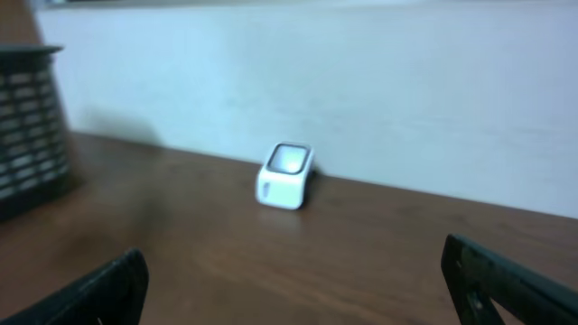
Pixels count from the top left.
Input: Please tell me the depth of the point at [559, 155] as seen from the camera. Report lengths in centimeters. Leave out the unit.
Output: 50.6
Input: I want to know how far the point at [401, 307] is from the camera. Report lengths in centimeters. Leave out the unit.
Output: 36.2
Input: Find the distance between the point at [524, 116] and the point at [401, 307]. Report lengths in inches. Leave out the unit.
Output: 15.7
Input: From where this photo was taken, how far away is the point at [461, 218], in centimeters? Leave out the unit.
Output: 53.4
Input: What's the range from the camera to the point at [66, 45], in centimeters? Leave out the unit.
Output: 83.2
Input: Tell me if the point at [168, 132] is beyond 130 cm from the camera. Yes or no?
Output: no
